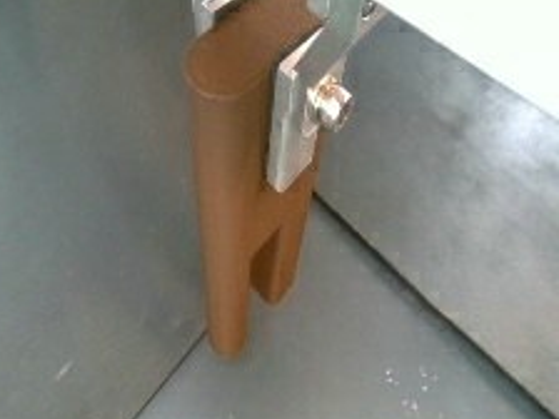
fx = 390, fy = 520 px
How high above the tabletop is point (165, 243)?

5.1 centimeters

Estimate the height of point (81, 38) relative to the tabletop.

12.9 centimeters

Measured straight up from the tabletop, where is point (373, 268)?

0.0 centimeters

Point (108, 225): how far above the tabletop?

7.3 centimeters

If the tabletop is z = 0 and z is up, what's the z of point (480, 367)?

0.0 centimeters

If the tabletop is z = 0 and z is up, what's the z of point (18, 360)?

6.2 centimeters

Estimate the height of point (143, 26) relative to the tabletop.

12.1 centimeters

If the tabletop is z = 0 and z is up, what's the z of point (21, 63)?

13.4 centimeters

